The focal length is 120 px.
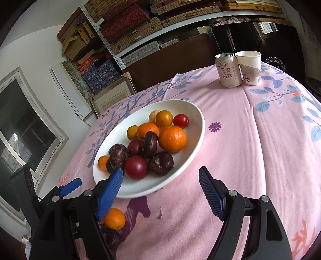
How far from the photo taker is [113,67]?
113.2 centimetres

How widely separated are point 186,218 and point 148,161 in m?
0.10

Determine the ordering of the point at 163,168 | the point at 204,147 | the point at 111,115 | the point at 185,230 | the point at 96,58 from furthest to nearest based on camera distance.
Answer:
the point at 96,58, the point at 111,115, the point at 204,147, the point at 163,168, the point at 185,230

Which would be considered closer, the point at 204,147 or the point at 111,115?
the point at 204,147

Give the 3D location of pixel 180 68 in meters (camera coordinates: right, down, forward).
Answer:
(0.171, -0.594, 0.957)

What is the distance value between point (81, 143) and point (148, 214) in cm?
48.8

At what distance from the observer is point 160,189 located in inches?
6.93

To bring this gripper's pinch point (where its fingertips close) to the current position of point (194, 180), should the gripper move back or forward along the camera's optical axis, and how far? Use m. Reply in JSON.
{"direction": "forward", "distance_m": 0.035}

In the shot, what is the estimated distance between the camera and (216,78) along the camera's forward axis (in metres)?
0.34

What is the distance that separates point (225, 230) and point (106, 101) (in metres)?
1.47

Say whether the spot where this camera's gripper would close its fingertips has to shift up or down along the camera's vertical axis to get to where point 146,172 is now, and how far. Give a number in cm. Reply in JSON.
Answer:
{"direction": "down", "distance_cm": 2.0}

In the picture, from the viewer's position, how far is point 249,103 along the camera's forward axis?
0.678 ft

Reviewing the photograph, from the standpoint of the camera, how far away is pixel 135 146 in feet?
0.70

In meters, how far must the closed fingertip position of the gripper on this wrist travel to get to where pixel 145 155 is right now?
0.06

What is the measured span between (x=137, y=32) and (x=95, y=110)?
3.391 ft

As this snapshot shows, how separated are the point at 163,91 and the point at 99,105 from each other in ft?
3.88

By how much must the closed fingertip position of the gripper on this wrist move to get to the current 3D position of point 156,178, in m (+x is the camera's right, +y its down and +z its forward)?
(-0.008, 0.029, 0.057)

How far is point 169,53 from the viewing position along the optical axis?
888 millimetres

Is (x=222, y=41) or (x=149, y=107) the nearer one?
(x=149, y=107)

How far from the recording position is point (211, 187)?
0.08 metres

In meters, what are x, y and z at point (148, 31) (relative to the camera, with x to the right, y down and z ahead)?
(-0.109, -0.900, 0.765)

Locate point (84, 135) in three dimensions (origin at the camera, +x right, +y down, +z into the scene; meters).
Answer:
(-0.918, -0.016, 1.282)

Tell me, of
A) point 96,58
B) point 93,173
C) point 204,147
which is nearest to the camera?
point 204,147

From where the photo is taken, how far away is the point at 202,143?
20.4cm

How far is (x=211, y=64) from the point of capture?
85.5 centimetres

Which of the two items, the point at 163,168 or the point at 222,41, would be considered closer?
the point at 163,168

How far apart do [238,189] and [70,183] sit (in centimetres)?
29.5
